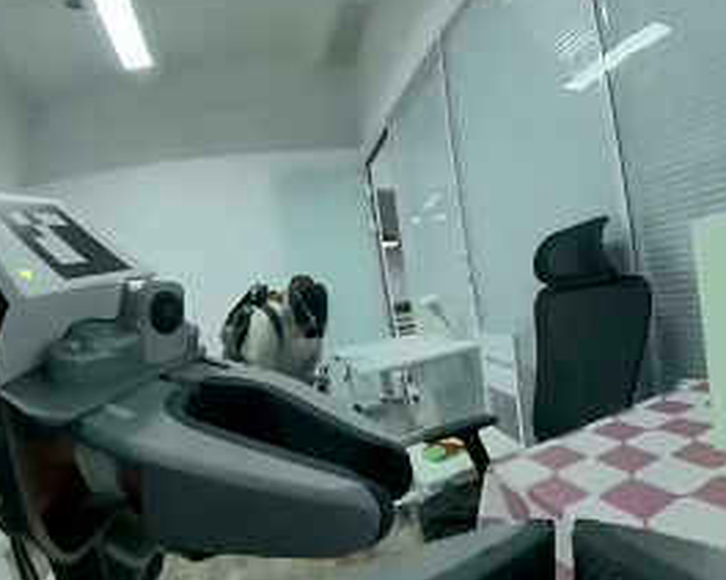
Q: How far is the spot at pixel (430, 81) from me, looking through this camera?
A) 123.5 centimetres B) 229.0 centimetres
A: B) 229.0 centimetres
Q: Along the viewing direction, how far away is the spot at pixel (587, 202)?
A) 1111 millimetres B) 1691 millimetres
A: A) 1111 millimetres
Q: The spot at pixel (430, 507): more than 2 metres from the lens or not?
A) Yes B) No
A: B) No
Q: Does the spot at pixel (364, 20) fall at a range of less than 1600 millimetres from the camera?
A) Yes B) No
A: B) No
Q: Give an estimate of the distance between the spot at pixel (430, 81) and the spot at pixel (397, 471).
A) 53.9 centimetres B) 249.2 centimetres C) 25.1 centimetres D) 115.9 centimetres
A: B) 249.2 centimetres
